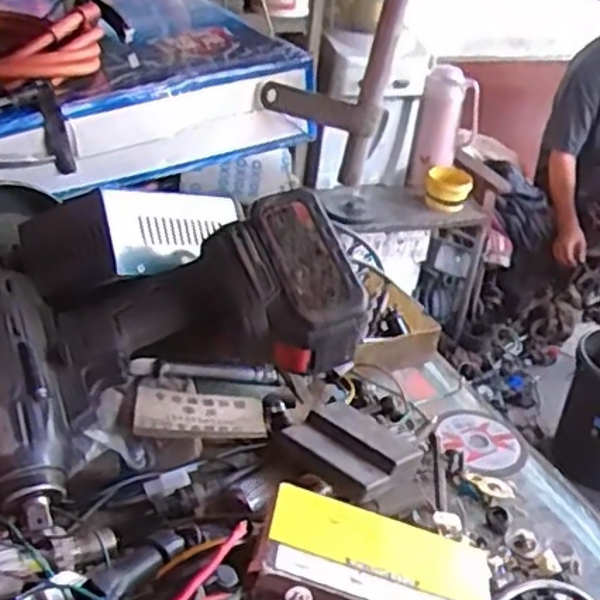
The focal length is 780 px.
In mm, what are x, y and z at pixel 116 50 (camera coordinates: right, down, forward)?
(-186, -252, 816)

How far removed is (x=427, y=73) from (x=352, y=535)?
178.5 centimetres

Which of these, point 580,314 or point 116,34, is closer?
point 116,34

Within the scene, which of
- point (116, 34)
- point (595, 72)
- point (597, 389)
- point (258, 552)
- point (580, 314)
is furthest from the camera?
point (580, 314)

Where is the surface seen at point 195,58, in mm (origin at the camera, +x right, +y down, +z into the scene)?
(-106, -243, 812)

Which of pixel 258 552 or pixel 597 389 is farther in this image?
pixel 597 389

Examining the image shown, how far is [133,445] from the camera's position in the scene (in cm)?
52.6

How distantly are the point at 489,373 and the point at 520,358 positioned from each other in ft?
0.605

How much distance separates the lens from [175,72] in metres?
0.750

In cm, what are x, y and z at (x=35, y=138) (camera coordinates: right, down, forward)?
(-22.8, -13.8, 69.3)

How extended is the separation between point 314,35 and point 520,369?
1.138m

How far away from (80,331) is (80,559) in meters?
0.141

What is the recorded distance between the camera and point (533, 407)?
7.284 feet

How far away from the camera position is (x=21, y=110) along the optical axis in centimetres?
68.3

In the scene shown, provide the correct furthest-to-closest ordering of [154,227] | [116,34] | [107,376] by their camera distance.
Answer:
[116,34] > [154,227] > [107,376]

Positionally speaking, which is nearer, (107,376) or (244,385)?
(107,376)

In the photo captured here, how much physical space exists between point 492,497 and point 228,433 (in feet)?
0.637

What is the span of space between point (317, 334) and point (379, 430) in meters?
0.100

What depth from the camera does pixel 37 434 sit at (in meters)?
0.450

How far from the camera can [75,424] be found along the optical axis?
1.573 feet

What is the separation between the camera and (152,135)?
74.3 cm

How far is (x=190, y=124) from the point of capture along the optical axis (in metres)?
0.763

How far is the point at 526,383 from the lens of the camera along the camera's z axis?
228.8 centimetres
